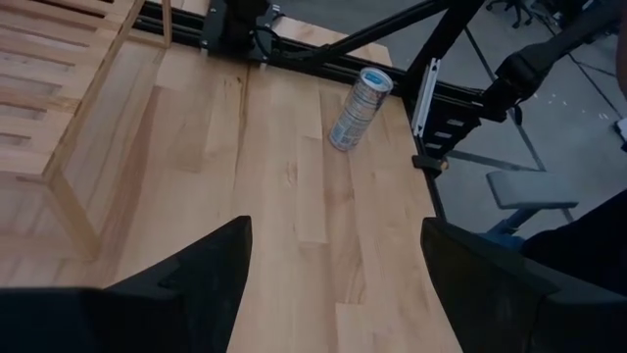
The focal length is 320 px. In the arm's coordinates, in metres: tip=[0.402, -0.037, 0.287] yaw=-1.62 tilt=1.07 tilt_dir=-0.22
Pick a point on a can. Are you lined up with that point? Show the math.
Can: at (373, 86)
Going straight down, the gripper lands: below the picture
Error right in the picture ~ 0.116 m
Error up in the picture ~ 0.331 m
Picture right, in the arm's axes = (cos(yaw), sin(yaw)) = (cos(-1.62), sin(-1.62)) = (-0.049, -0.999)
Picture up, in the arm's axes = (-sin(yaw), cos(yaw)) = (0.999, -0.049)
Move = error right * picture right + error up * picture up = 0.116 * (-0.049, -0.999) + 0.331 * (0.999, -0.049) = (0.325, -0.132) m
New position = tip + move = (0.402, -0.037) + (0.325, -0.132) = (0.727, -0.169) m
Length of the move = sqrt(0.325**2 + (-0.132)**2) = 0.351 m
Lined up (within 0.02 m)? 0.351 >= 0.02, so no
